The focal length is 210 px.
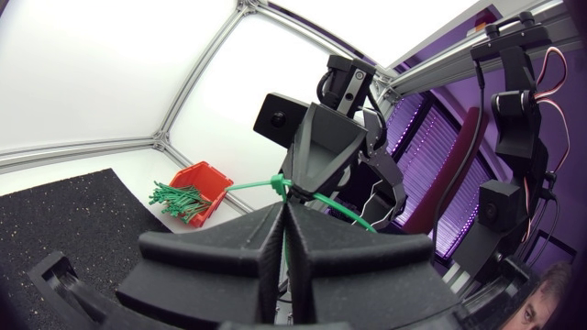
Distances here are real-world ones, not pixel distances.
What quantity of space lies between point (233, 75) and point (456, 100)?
2773 mm

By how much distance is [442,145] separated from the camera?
7.832 feet

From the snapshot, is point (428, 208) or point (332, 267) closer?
point (332, 267)

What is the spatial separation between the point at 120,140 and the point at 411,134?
2811 millimetres

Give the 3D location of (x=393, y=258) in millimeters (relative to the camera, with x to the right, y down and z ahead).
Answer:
(24, 25, 37)

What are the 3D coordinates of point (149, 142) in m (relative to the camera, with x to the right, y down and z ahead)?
(-0.572, -0.030, 0.742)

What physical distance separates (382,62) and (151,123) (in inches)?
37.62

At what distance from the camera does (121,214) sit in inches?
14.92

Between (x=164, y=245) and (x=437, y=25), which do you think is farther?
(x=437, y=25)

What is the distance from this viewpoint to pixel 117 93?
48.2 centimetres

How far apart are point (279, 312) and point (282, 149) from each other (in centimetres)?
58.0

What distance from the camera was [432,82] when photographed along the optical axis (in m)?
0.480

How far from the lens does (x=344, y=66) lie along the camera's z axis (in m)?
0.220

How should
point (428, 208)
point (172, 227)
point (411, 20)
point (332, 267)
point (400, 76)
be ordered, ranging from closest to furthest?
point (332, 267)
point (411, 20)
point (172, 227)
point (400, 76)
point (428, 208)

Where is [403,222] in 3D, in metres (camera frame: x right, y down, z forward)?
(1.716, 1.058, 2.544)

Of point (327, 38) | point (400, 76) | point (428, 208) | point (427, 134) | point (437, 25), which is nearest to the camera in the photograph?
point (437, 25)

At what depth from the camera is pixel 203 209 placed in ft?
1.979

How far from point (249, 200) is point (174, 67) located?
2.045 feet

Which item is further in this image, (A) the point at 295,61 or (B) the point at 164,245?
(A) the point at 295,61

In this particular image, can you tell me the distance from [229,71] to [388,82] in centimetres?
64.3

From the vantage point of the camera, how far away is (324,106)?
0.514 feet

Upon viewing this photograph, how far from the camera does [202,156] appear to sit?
84.7 centimetres

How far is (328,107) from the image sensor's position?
0.516 ft
